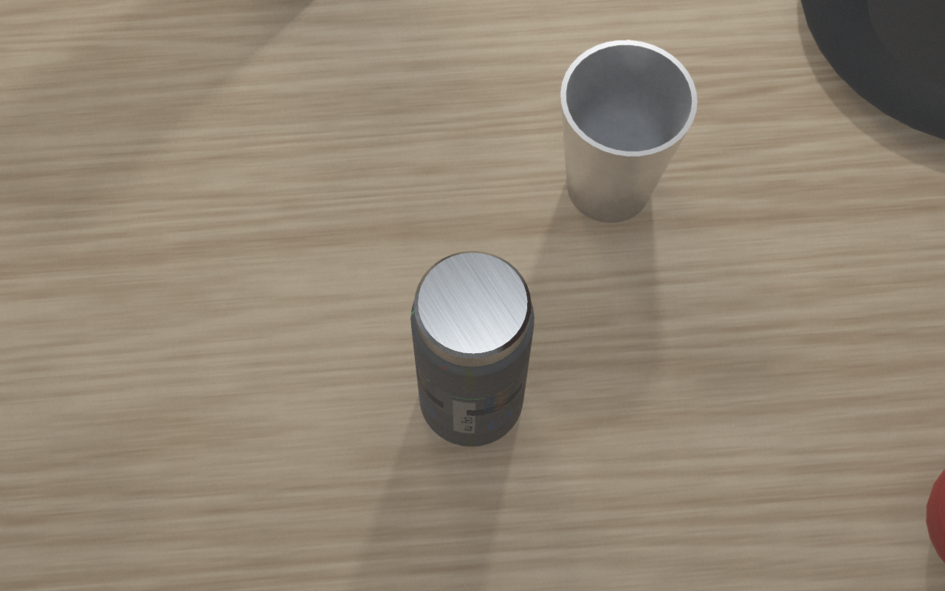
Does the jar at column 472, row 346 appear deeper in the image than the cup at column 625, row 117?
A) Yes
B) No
B)
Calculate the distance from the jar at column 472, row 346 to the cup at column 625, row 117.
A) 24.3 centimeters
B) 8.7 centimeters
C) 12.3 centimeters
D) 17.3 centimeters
A)
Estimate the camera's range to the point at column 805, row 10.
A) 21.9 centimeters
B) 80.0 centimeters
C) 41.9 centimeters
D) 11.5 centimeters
B)
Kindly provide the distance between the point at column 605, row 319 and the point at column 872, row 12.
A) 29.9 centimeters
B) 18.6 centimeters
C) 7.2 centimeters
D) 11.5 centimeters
A)
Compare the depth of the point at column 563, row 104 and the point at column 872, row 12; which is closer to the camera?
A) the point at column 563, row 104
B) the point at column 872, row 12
A)
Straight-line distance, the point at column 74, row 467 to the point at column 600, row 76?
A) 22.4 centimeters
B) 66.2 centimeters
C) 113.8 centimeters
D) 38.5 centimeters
D)
